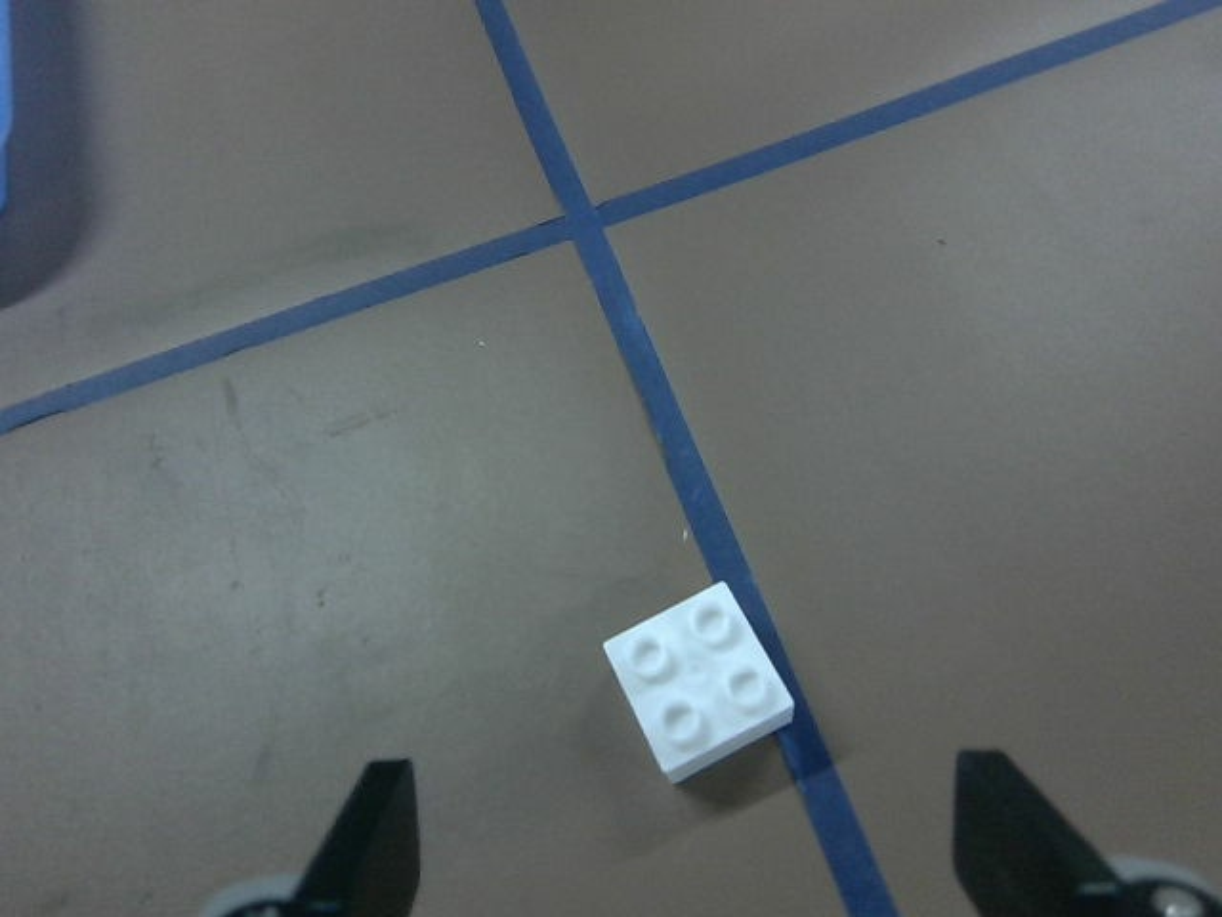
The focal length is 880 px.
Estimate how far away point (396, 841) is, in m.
0.132
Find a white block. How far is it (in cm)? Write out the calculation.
Pixel: (707, 692)
Opposite edges: (662, 613), (735, 749)
Size in pixels = √((735 - 662)² + (749 - 613)²) = 154 px
True size ≈ 3.3 cm
Depth = focal length · true size / size in pixels = 880 · 3.3 / 154 = 18.9 cm
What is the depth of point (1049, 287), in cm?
24.9
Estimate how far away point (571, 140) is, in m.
0.297
